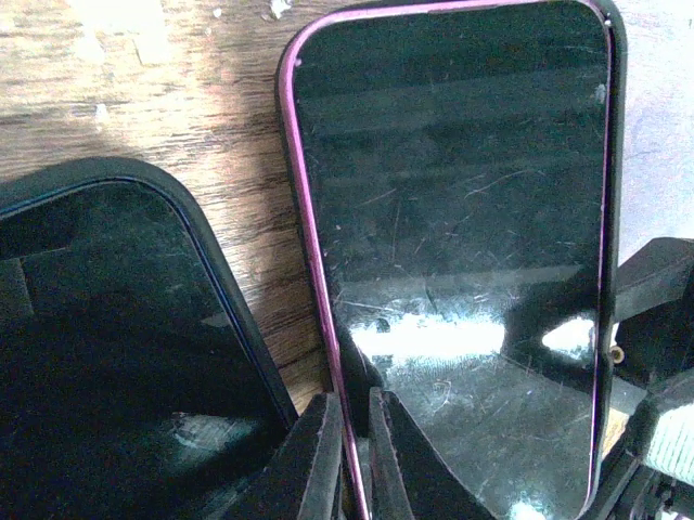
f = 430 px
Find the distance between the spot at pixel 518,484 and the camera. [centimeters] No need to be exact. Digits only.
13
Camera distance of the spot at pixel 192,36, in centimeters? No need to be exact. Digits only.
8
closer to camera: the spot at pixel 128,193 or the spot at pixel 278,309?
spot at pixel 128,193
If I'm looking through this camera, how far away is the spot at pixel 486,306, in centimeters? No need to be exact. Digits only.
10
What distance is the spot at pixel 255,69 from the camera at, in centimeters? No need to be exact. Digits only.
9
